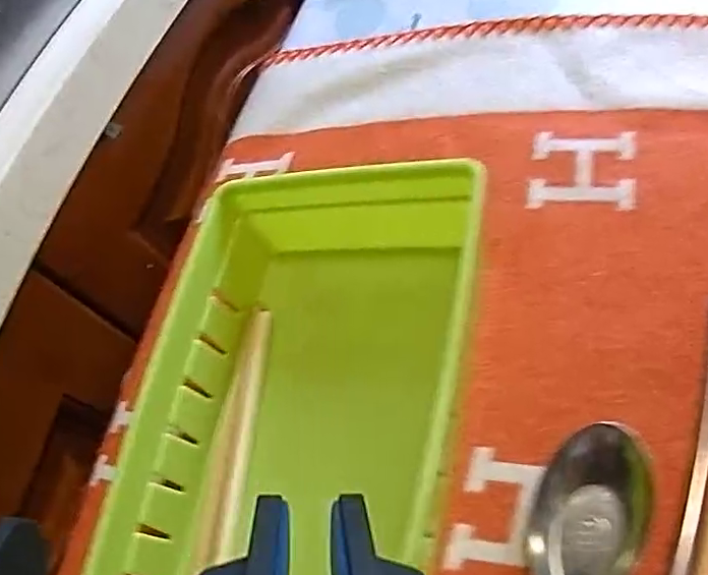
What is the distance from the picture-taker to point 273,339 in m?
0.27

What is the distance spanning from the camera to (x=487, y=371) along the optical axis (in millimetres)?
229

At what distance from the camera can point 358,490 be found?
0.22 meters

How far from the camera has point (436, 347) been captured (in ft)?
0.79

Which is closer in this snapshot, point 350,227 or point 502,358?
point 502,358

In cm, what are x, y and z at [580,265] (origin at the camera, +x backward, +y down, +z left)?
(-23.7, -1.0, -9.0)

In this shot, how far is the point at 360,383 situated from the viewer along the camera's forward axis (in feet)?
0.80

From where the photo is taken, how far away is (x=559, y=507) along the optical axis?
7.39 inches

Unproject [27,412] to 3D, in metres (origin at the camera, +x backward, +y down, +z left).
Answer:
(-0.302, 0.066, 0.178)

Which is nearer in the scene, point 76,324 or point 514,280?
point 514,280

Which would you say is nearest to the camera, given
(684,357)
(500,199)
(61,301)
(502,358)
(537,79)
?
(684,357)

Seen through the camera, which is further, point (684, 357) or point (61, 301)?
point (61, 301)

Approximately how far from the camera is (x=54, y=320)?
12.52 inches

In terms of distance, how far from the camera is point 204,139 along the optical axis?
426mm

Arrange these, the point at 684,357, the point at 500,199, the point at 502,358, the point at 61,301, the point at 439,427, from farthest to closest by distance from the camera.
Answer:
1. the point at 61,301
2. the point at 500,199
3. the point at 502,358
4. the point at 684,357
5. the point at 439,427

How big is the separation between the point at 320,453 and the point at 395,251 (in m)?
0.09

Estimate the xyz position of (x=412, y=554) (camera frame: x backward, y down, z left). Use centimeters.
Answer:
(-15.8, 7.2, -1.7)

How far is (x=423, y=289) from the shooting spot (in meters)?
0.26

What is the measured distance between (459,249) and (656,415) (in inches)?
4.16

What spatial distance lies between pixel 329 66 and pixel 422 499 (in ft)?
0.91

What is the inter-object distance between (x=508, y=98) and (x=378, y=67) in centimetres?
8.5

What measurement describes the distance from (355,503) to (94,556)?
134mm

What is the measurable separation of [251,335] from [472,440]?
0.356ft
